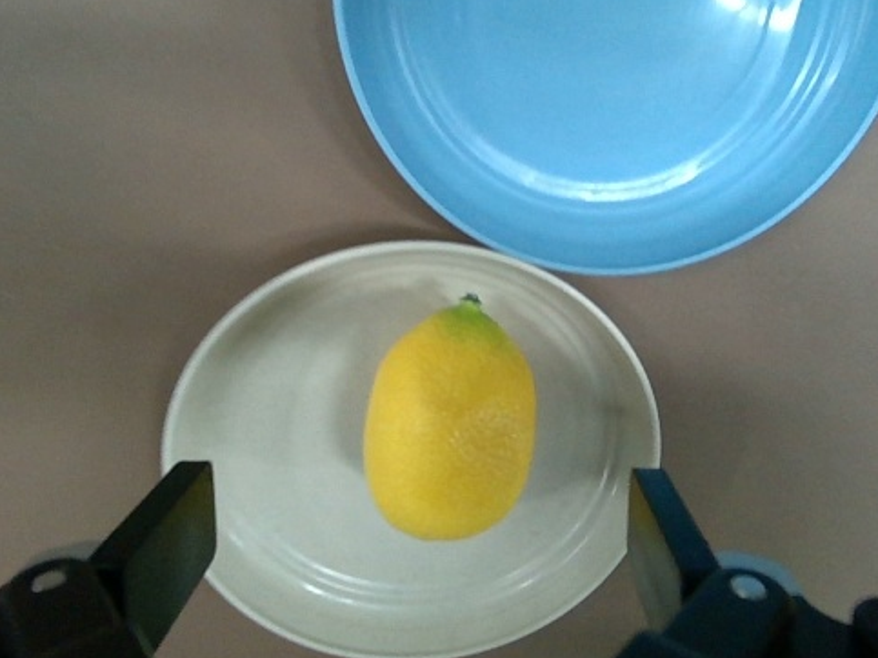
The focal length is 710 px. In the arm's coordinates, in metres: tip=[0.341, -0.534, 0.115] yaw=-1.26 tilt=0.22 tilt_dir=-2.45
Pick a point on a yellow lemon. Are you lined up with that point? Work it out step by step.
Yellow lemon: pixel (449, 420)
Where the gripper would land: (416, 344)
Error right in the image ≈ 0.010 m
Error up in the image ≈ -0.020 m
Image right, in the arm's axes = (cos(yaw), sin(yaw)) = (cos(-1.26), sin(-1.26)) = (0.306, -0.952)
Image up, in the arm's axes = (-sin(yaw), cos(yaw)) = (0.952, 0.306)
Move = error right × image right + error up × image up = 0.010 × (0.306, -0.952) + (-0.020) × (0.952, 0.306) = (-0.016, -0.016) m
Target = tip + move = (0.341, -0.534) + (-0.016, -0.016) = (0.325, -0.550) m
Length of the move = √((-0.016)² + (-0.016)²) = 0.023 m
Lined up (within 0.02 m)? 0.023 ≥ 0.02, so no
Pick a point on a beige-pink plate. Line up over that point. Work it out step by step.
Beige-pink plate: pixel (269, 400)
Where the gripper would land: (416, 344)
Error right in the image ≈ -0.060 m
Error up in the image ≈ -0.036 m
Image right, in the arm's axes = (cos(yaw), sin(yaw)) = (cos(-1.26), sin(-1.26)) = (0.306, -0.952)
Image up, in the arm's axes = (-sin(yaw), cos(yaw)) = (0.952, 0.306)
Move = error right × image right + error up × image up = -0.060 × (0.306, -0.952) + (-0.036) × (0.952, 0.306) = (-0.053, 0.046) m
Target = tip + move = (0.341, -0.534) + (-0.053, 0.046) = (0.288, -0.488) m
Length of the move = √((-0.053)² + 0.046²) = 0.070 m
Lined up before the move (within 0.02 m)? 0.070 ≥ 0.02, so no
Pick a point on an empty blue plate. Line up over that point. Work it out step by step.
Empty blue plate: pixel (633, 11)
Where the gripper would land: (416, 344)
Error right in the image ≈ 0.082 m
Error up in the image ≈ 0.109 m
Image right, in the arm's axes = (cos(yaw), sin(yaw)) = (cos(-1.26), sin(-1.26)) = (0.306, -0.952)
Image up, in the arm's axes = (-sin(yaw), cos(yaw)) = (0.952, 0.306)
Move = error right × image right + error up × image up = 0.082 × (0.306, -0.952) + 0.109 × (0.952, 0.306) = (0.129, -0.045) m
Target = tip + move = (0.341, -0.534) + (0.129, -0.045) = (0.470, -0.579) m
Length of the move = √(0.129² + (-0.045)²) = 0.137 m
Lined up before the move (within 0.02 m)? 0.137 ≥ 0.02, so no
